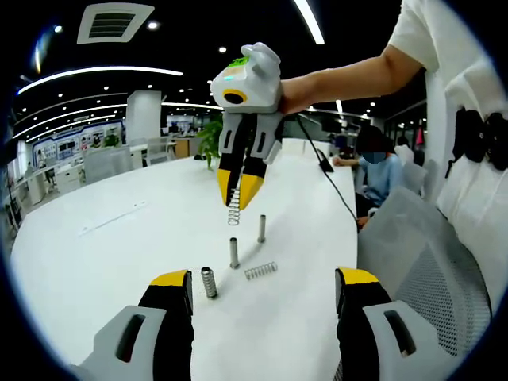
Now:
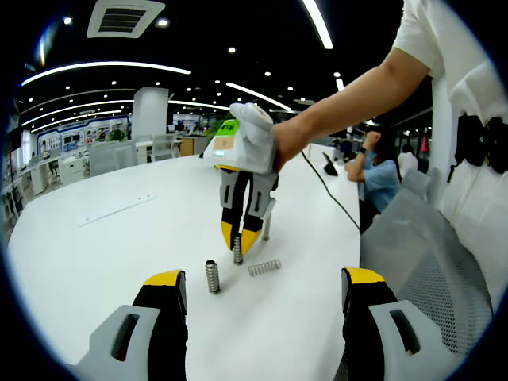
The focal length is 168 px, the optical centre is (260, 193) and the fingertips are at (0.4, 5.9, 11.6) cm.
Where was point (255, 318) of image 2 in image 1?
[253, 321]
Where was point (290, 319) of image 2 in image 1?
[287, 321]
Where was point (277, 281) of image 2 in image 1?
[274, 283]
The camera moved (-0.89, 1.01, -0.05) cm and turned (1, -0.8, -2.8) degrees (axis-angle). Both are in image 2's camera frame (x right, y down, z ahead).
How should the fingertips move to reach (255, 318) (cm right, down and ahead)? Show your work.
In image 1: (253, 321)
Lens distortion: too large to triangulate
Estimated depth ≈ 17.0 cm
Right of the camera ≈ -0.6 cm
Down from the camera ≈ 15.9 cm
From the fingertips = (right, down, depth) − fingertips = (-0.6, 15.9, 17.0) − (0.4, 5.9, 11.6) = (-1.0, 10.0, 5.4) cm
Between the fingers? no
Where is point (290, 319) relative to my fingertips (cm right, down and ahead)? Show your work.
In image 1: (287, 321)
Lens distortion: too large to triangulate
Estimated depth ≈ 17.0 cm
Right of the camera ≈ 3.9 cm
Down from the camera ≈ 16.3 cm
From the fingertips = (right, down, depth) − fingertips = (3.9, 16.3, 17.0) − (0.4, 5.9, 11.6) = (3.5, 10.4, 5.4) cm
Between the fingers? no
